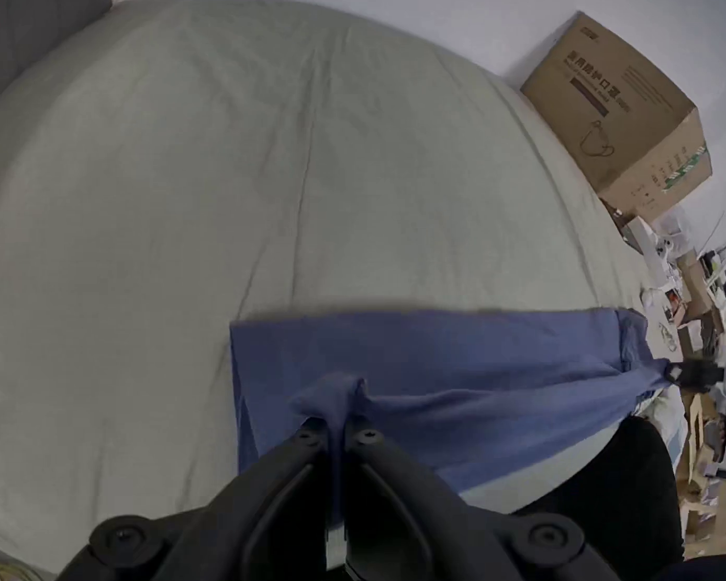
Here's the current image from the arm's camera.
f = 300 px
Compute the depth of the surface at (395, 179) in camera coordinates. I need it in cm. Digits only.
31

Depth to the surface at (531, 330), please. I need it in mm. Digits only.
295

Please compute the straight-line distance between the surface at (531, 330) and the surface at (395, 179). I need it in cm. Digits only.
22

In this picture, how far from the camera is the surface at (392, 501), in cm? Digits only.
6

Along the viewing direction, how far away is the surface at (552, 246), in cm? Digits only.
40

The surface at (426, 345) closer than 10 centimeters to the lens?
no

